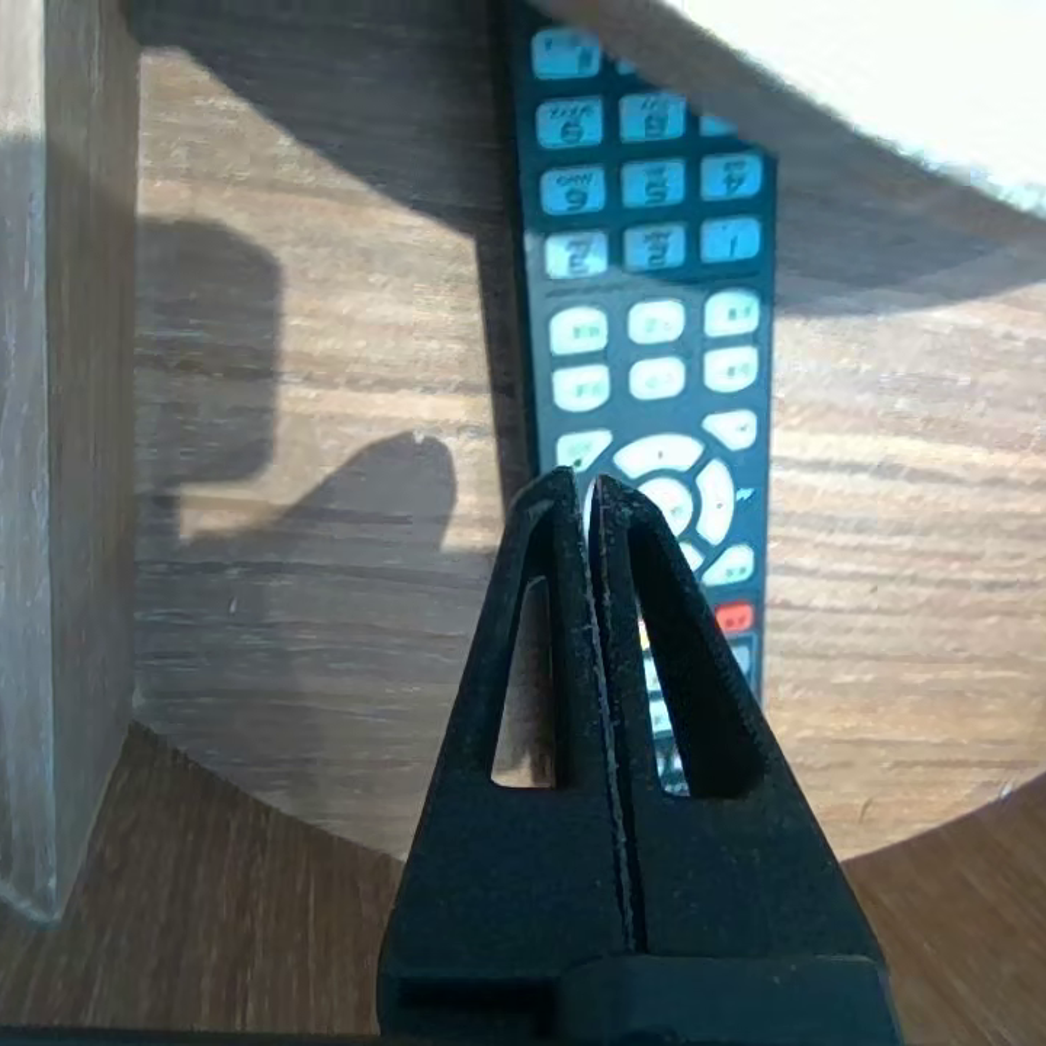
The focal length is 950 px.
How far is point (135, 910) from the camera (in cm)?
15.7
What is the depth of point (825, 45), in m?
0.09
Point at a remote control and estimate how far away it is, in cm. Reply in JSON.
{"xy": [644, 208], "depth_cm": 16.7}
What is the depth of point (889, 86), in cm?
8.8
